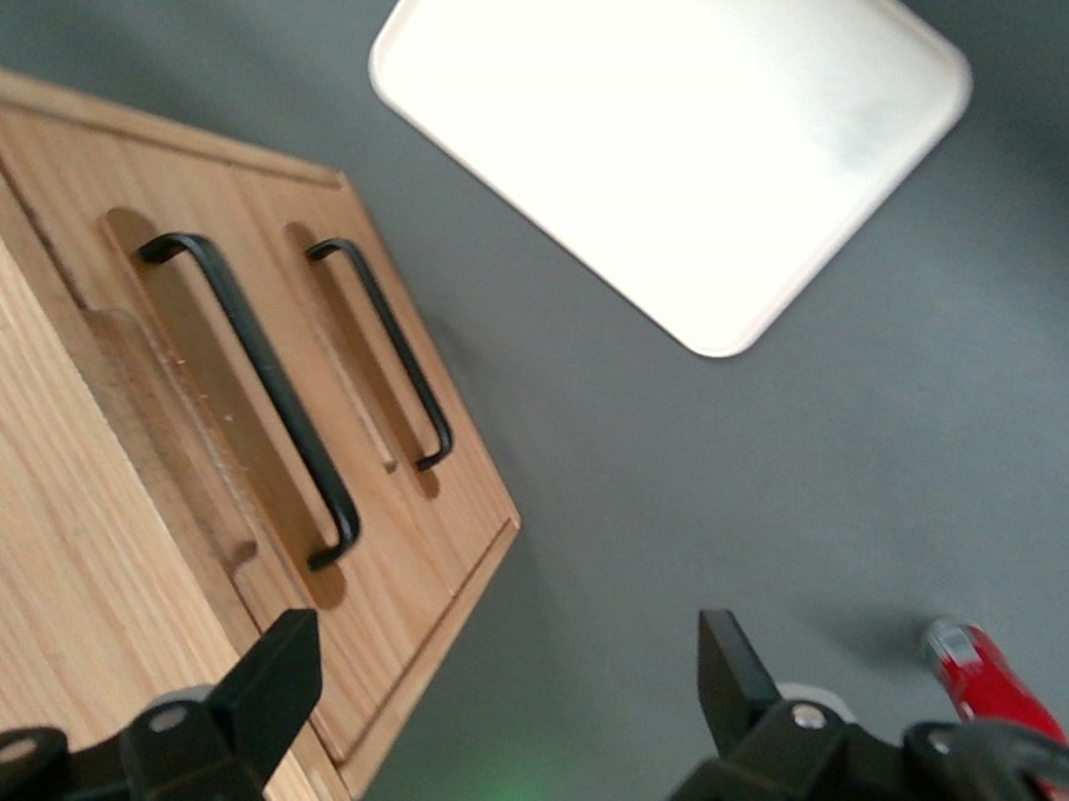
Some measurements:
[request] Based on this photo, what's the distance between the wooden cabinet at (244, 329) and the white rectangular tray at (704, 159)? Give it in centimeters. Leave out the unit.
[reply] 36.1
